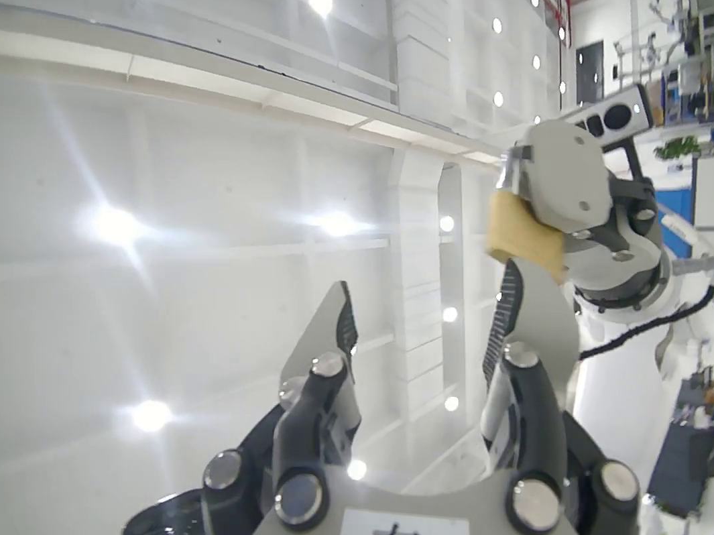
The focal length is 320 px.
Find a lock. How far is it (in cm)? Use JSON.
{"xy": [521, 235], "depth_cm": 14.7}
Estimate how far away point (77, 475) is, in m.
2.937
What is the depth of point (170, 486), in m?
3.602
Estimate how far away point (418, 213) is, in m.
5.142
